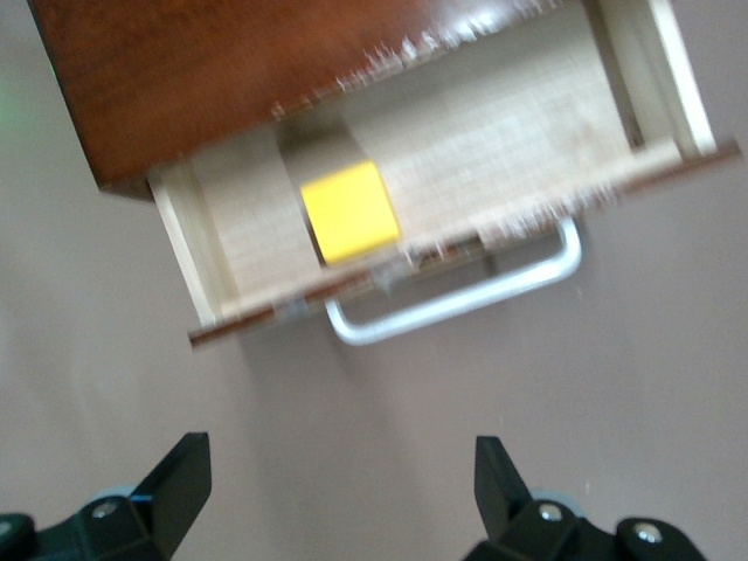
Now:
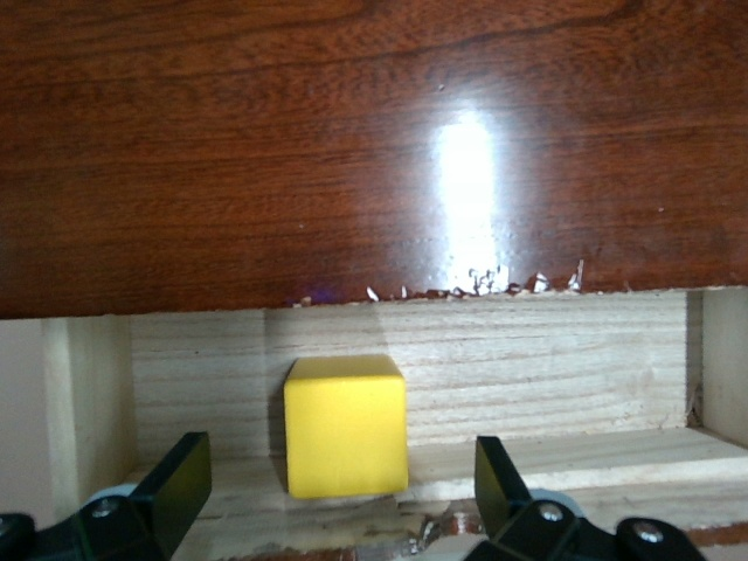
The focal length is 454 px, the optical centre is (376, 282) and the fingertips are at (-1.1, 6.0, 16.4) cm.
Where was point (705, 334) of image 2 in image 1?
[624, 77]
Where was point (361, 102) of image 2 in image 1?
out of view
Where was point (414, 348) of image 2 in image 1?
[395, 164]
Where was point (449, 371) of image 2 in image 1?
[425, 171]
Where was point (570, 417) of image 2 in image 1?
[531, 178]
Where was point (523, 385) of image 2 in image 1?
[484, 165]
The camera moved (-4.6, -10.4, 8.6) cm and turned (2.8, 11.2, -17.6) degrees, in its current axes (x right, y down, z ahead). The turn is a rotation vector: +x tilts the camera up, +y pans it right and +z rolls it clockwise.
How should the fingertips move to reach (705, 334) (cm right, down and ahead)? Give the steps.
Match in image 1: (624, 77)
Lens distortion: small
Corrected for the turn = (624, 77) rotated by (-2.8, -11.2, 17.6) degrees = (557, 182)
Disparity in y = 182 - 334 = -152 px
Pixels from centre = 182 - 282 = -100 px
Depth = (focal length * move down - pixels from centre * move ahead) / disparity = (454 * (-10.4) - (-100) * 8.6) / (-152) = (-4721.6 - (-860)) / (-152) = -3861.6 / (-152) = 25.4 cm
Right of the camera: about 18.6 cm
Down from the camera: about 3.0 cm
From the fingertips = (right, down, depth) - fingertips = (18.6, 3.0, 25.4) - (-1.1, 6.0, 16.4) = (19.7, -3.0, 9.0) cm
Would closing now pinch that exact spot? no
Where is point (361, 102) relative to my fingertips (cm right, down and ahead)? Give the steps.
Match in image 1: out of view, so can't triangulate
Depth by eye: about 14.5 cm
Right of the camera = (x - centre x) * depth / focal length = (361 - 376) * 14.5 / 454 = -0.5 cm
Down from the camera = (y - centre y) * depth / focal length = (102 - 282) * 14.5 / 454 = -5.7 cm
From the fingertips = (right, down, depth) - fingertips = (-0.5, -5.7, 14.5) - (-1.1, 6.0, 16.4) = (0.6, -11.7, -1.9) cm
Would closing now pinch that exact spot? no
